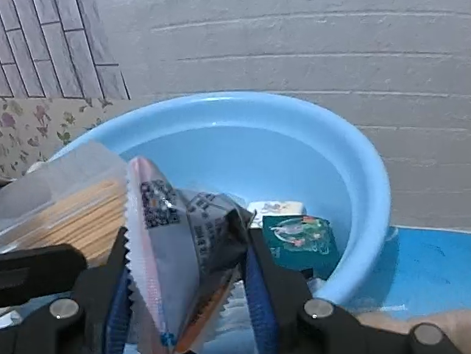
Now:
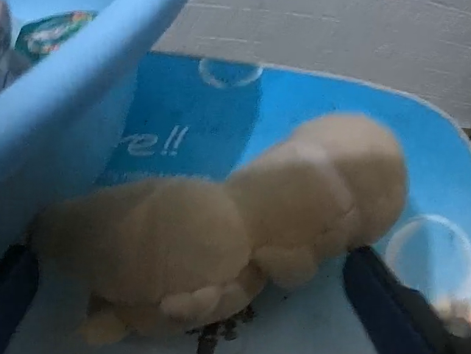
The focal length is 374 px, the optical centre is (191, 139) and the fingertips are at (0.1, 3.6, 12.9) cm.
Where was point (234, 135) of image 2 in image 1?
[385, 274]
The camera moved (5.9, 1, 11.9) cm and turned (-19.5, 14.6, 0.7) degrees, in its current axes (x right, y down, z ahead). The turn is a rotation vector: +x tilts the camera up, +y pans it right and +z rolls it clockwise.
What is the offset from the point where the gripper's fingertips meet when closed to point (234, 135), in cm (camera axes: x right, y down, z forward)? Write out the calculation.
In image 1: (385, 274)
Lens distortion: too large to triangulate
Depth ≈ 17.1 cm
Right of the camera = (x - centre x) · depth / focal length = (234 - 191) · 17.1 / 374 = 2.0 cm
Down from the camera = (y - centre y) · depth / focal length = (135 - 139) · 17.1 / 374 = -0.2 cm
Offset = (right, down, depth) - fingertips = (2.0, -0.2, 17.1) - (0.1, 3.6, 12.9) = (1.9, -3.8, 4.2) cm
Between the fingers? no
